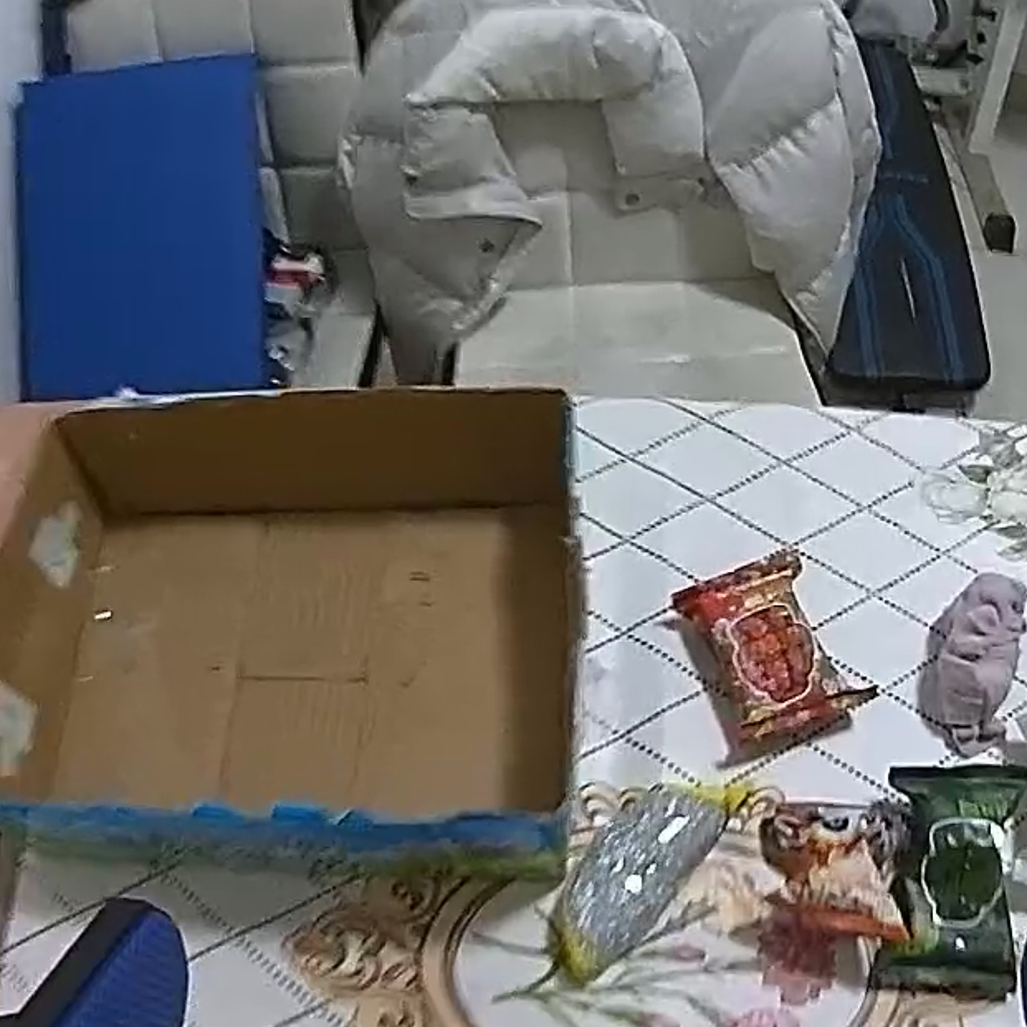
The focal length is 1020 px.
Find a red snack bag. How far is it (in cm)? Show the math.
Position in the image: (783, 688)
Opposite edges: (739, 569), (811, 733)
Apparent span = √((811 − 739)² + (733 − 569)²) = 179 px
True span ≈ 10.7 cm
Distance = focal length × true span / apparent span = 1020 × 10.7 / 179 = 61.0 cm
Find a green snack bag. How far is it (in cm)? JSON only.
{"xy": [948, 883], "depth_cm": 51.0}
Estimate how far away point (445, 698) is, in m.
0.588
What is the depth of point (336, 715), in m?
0.581
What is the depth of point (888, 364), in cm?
157.1
